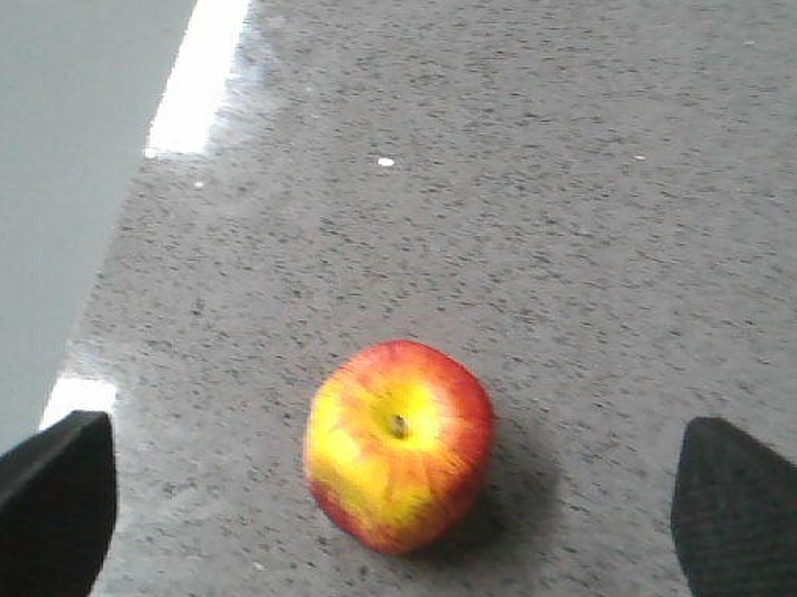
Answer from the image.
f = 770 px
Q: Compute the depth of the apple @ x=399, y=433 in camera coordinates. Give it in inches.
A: 10.4 inches
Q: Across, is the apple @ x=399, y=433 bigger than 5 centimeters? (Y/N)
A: Y
